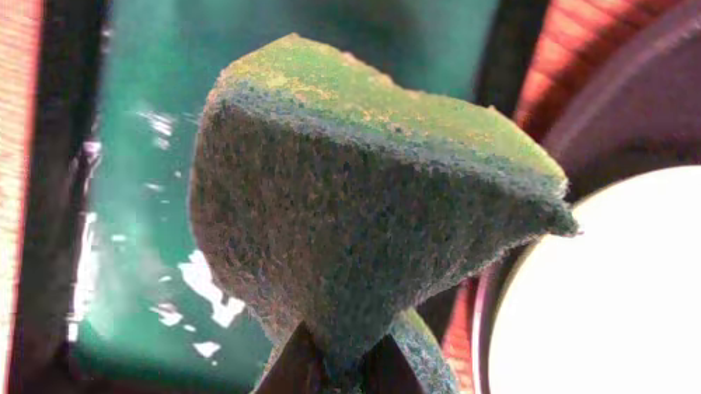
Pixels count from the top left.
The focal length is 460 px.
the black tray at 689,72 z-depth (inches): 8.9
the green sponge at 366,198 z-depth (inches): 2.9
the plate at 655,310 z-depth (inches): 9.9
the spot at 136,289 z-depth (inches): 9.1
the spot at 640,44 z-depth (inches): 8.6
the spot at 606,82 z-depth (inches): 8.7
